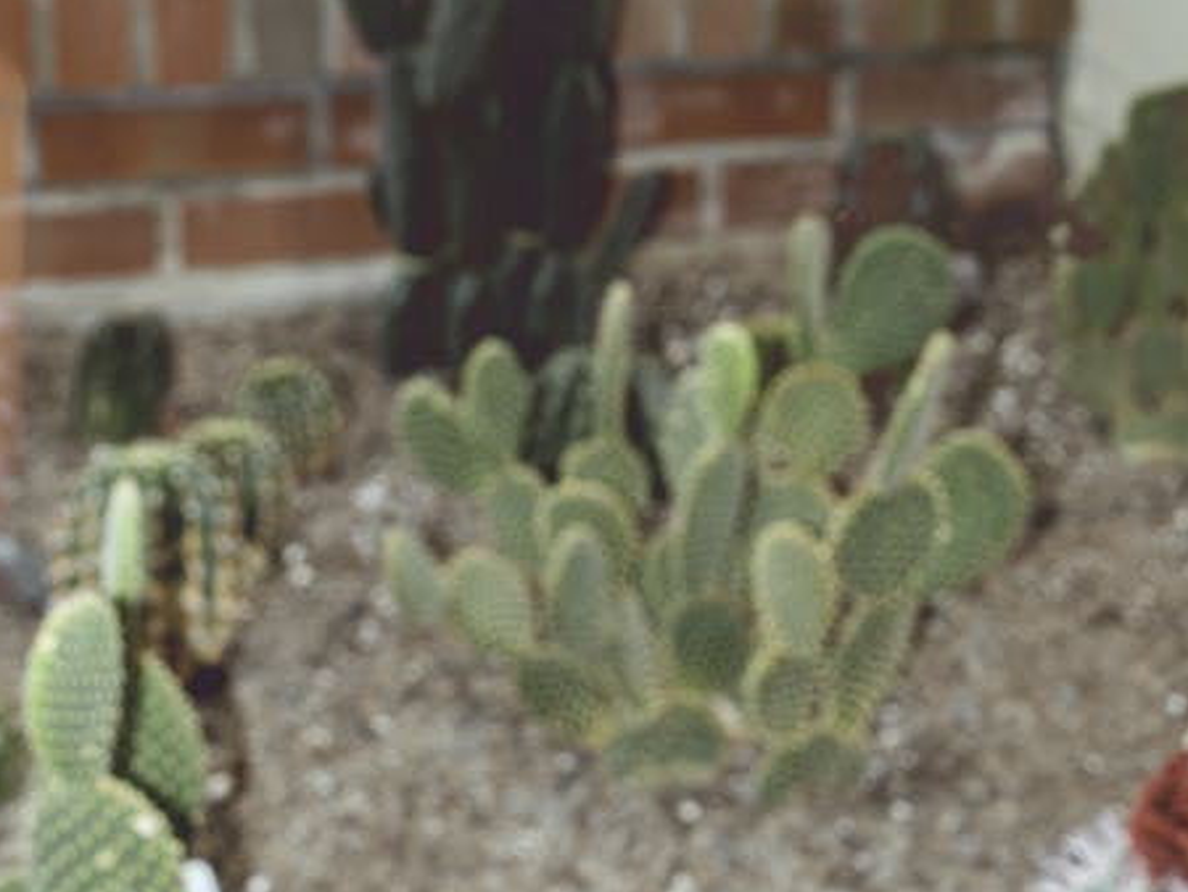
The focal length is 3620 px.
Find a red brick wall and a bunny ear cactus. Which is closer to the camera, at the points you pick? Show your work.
Red brick wall: at (283, 85), depth ≈ 294.6 cm
Bunny ear cactus: at (716, 539), depth ≈ 229.5 cm
Depths: 229.5 < 294.6
Answer: bunny ear cactus
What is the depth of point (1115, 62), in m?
2.417
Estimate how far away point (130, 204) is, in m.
2.924
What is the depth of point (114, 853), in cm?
181.7
